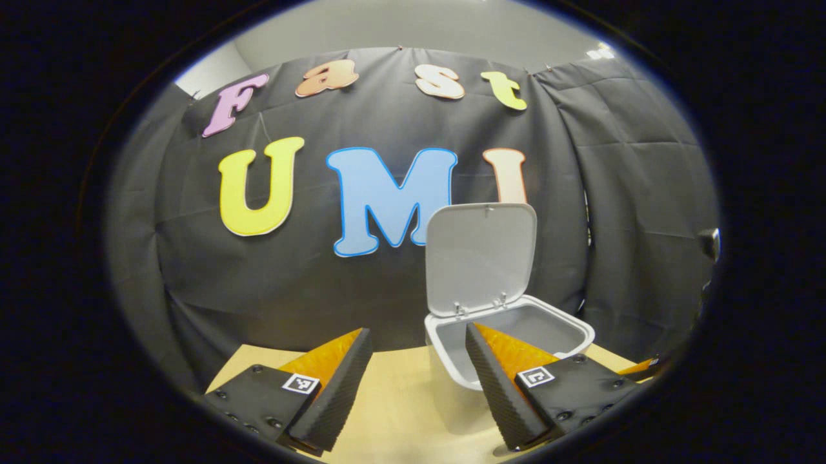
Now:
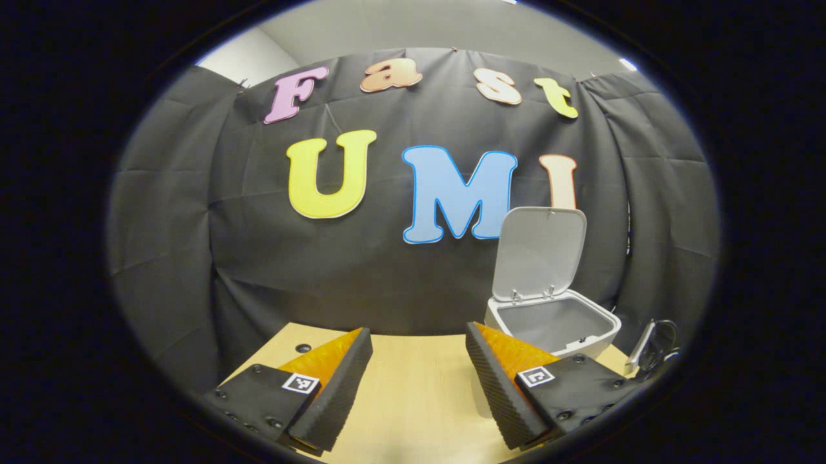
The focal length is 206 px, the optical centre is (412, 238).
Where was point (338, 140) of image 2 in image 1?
[266, 150]
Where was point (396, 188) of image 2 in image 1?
[325, 197]
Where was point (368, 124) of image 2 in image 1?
[298, 130]
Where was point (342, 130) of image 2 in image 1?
[272, 139]
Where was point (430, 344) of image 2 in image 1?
[385, 361]
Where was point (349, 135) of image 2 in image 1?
[277, 144]
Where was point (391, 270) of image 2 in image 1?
[327, 287]
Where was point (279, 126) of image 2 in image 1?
[215, 139]
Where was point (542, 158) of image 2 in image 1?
[486, 153]
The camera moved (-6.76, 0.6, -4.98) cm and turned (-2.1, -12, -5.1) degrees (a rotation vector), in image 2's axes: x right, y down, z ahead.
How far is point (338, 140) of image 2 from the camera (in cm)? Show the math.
Match in image 1: (266, 150)
Lens distortion: too large to triangulate
Depth by eye ≈ 58.4 cm
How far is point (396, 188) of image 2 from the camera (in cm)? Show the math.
Match in image 1: (325, 197)
Lens distortion: too large to triangulate
Depth by eye ≈ 59.2 cm
